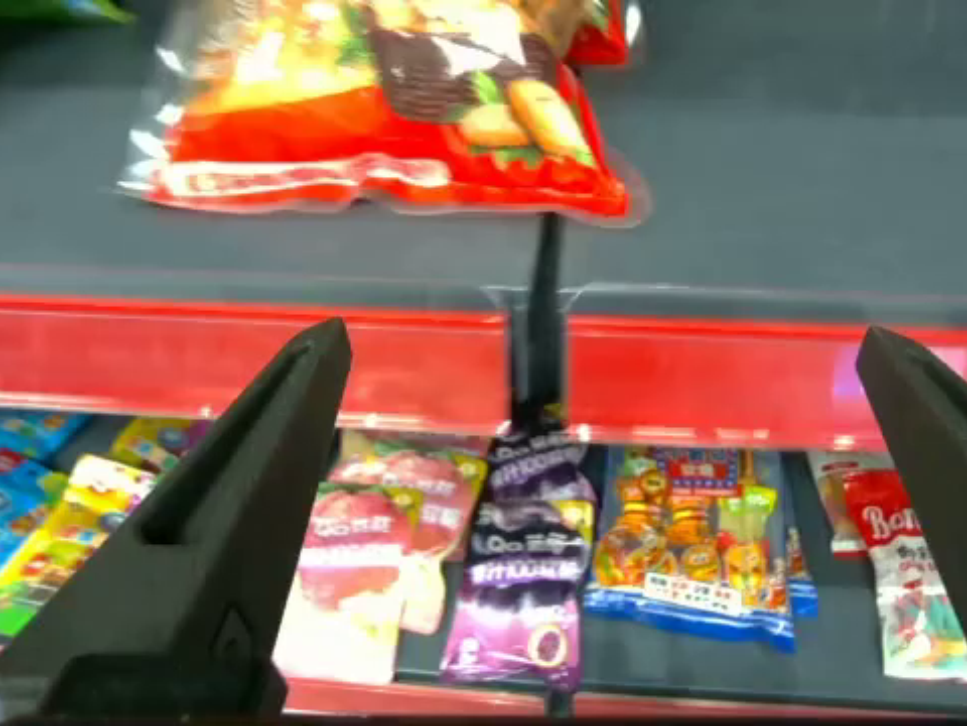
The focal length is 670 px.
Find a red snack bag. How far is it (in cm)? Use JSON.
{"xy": [389, 122], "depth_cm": 20.5}
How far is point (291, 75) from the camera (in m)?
0.207
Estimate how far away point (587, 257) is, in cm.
19.1
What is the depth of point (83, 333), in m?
0.184
